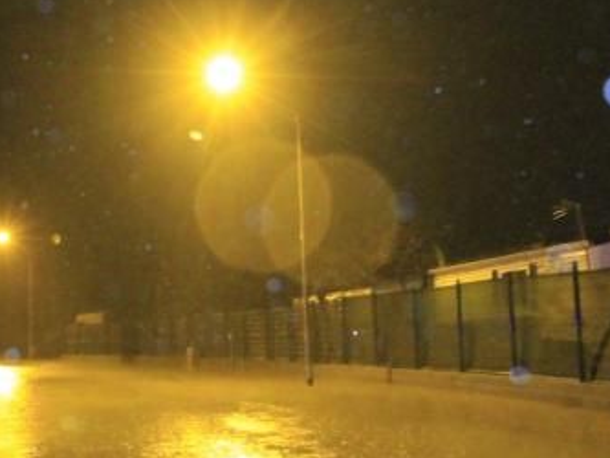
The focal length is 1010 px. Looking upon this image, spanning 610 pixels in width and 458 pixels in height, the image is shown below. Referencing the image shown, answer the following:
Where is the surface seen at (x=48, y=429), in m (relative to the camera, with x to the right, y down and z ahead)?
(-3.82, 3.00, 14.56)

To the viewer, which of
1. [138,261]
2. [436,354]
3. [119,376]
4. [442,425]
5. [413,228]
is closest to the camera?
[442,425]

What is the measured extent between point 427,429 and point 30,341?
47108mm

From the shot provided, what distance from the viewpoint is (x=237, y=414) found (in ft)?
57.1

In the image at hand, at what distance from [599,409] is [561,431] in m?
4.17

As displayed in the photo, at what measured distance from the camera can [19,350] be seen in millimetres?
75340

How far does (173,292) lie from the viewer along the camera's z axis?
204 feet

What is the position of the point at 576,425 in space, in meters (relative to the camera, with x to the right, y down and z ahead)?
(3.89, 2.91, 15.48)

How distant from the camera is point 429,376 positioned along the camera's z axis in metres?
26.6

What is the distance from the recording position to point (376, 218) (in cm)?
4801

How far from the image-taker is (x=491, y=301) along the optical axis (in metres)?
24.3

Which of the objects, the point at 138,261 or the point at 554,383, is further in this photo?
the point at 138,261

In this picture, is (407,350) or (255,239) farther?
(255,239)

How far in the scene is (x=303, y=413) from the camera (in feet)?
58.8

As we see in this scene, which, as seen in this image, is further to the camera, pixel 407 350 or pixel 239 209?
pixel 239 209

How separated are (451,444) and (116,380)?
1968cm

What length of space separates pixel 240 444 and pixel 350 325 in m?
20.6

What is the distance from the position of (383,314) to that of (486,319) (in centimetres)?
616

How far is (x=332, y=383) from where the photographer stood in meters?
28.3

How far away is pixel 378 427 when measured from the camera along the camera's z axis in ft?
49.6

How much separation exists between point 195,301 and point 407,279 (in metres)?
15.6

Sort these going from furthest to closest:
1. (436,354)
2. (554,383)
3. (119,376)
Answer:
(119,376) > (436,354) > (554,383)

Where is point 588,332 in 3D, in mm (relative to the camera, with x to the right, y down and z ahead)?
(5321, 2029, 20415)
